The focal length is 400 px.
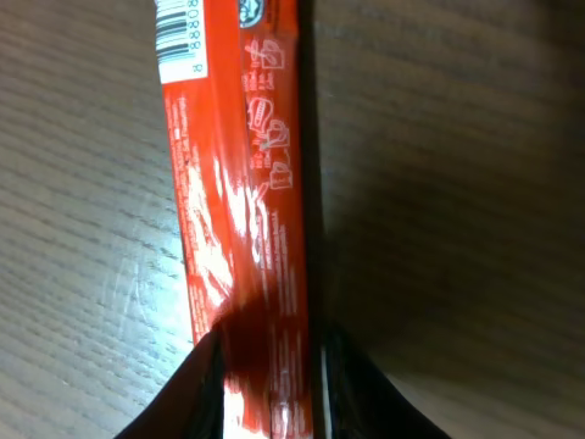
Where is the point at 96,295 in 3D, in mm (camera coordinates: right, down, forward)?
(-54, 21, 106)

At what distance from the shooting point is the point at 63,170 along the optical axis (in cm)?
10.0

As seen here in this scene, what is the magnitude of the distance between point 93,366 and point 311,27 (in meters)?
0.107

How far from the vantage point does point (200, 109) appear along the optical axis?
8.1 centimetres

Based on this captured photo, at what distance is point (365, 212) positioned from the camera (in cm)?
9.0

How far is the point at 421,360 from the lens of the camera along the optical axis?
9.5cm

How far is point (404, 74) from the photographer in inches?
3.28

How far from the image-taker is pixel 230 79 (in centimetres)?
7.9

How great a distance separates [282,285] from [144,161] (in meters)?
0.046

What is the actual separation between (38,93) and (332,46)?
75 millimetres

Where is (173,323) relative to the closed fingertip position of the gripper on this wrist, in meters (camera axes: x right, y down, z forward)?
(-0.025, -0.007, 0.009)

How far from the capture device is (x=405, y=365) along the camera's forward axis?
96 mm

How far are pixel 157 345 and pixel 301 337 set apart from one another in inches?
1.73

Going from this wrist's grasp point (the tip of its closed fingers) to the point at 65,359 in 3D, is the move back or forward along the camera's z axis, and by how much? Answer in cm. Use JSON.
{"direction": "forward", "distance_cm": 1.7}

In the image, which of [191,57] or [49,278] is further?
[49,278]

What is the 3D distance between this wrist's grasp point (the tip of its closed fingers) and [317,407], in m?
0.018

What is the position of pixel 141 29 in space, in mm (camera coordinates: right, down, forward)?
(-35, -44, 89)

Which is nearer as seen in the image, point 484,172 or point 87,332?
point 484,172

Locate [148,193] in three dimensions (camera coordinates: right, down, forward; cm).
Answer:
(-3.6, -0.7, 9.7)

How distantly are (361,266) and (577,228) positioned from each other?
0.044m

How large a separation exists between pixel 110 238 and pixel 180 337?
0.106 feet

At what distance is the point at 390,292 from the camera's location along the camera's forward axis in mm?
93

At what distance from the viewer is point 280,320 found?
3.37 inches

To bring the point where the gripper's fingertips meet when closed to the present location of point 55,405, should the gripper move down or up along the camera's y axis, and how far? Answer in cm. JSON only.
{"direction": "down", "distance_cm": 2.3}

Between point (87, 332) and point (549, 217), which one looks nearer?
point (549, 217)
